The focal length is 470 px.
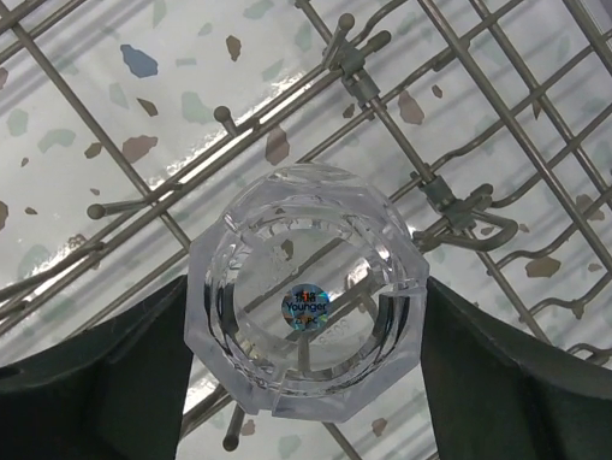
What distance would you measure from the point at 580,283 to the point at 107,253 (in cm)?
26.4

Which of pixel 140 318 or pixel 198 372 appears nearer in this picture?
pixel 140 318

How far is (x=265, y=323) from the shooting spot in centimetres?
13.7

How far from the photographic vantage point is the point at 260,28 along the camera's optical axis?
246mm

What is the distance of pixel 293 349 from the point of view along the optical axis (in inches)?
5.37

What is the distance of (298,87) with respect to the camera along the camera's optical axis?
0.249 meters

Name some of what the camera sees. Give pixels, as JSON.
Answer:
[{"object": "upside-down clear glass tumbler", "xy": [308, 296]}]

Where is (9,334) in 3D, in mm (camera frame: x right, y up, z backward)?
(-157, -55, -250)

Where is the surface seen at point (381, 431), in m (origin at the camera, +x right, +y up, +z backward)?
(0.043, -0.115, -0.268)

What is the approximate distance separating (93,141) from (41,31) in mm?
59

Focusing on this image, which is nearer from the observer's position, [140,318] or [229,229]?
[140,318]

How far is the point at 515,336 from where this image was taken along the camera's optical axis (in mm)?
94

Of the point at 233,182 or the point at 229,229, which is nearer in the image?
the point at 229,229

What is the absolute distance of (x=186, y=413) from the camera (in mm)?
259

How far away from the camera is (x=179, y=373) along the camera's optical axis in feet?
0.417

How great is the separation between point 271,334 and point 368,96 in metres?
0.125

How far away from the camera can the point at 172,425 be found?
121mm

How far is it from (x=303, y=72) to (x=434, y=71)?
7.1 centimetres
